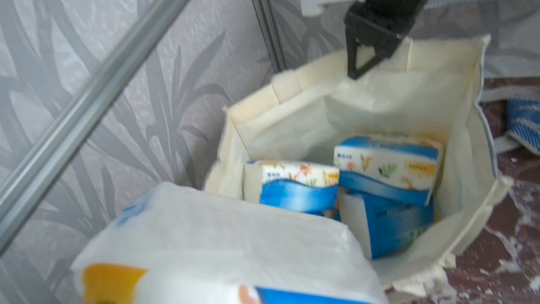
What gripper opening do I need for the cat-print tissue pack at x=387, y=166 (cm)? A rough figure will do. 9 centimeters
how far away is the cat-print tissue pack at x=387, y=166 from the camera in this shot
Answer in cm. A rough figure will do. 35 centimeters
